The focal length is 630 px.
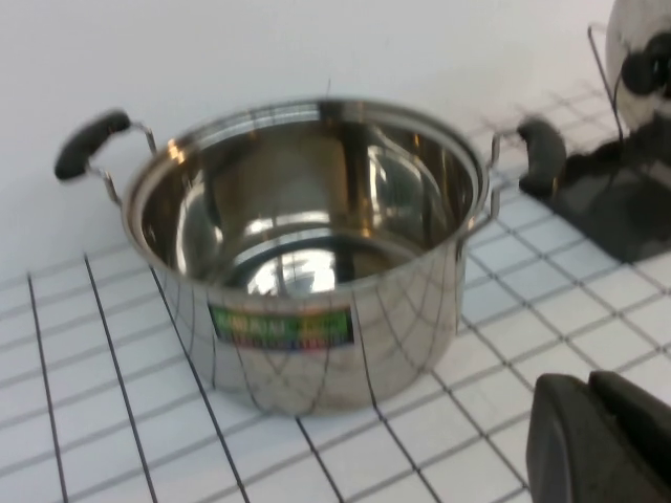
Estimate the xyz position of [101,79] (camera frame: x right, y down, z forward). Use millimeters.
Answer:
(-180, -141, 499)

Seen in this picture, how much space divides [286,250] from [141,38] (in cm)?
20.0

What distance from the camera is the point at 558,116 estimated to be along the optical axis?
2.117ft

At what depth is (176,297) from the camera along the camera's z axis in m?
0.360

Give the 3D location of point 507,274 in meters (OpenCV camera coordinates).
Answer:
(0.134, 0.011, 0.484)

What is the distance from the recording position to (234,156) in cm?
48.8

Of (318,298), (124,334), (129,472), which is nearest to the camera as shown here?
(318,298)

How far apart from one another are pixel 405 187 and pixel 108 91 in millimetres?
248

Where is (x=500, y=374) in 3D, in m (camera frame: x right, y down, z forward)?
(0.110, 0.075, 0.413)

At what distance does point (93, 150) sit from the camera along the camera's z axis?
0.448 meters

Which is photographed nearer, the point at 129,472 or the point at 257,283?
the point at 129,472

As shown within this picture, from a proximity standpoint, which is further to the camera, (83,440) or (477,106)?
(477,106)

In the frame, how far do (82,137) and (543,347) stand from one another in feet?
1.143

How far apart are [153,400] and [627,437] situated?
37.8 centimetres

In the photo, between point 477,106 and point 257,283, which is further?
point 477,106

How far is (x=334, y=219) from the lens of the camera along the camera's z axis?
1.696 ft

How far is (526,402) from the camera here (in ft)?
1.296

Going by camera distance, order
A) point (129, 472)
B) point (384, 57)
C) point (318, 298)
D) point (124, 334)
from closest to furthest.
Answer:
point (318, 298) < point (129, 472) < point (124, 334) < point (384, 57)

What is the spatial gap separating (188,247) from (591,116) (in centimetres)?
42.6

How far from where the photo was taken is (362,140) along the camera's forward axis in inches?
19.03

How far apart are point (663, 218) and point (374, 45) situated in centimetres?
29.3

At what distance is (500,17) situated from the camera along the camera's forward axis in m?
0.642

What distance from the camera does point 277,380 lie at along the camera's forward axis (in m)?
0.370
